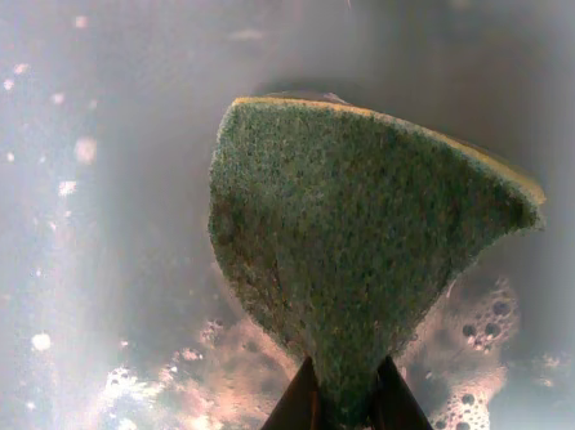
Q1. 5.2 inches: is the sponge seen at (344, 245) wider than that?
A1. nope

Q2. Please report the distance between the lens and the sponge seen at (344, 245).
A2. 8.3 centimeters

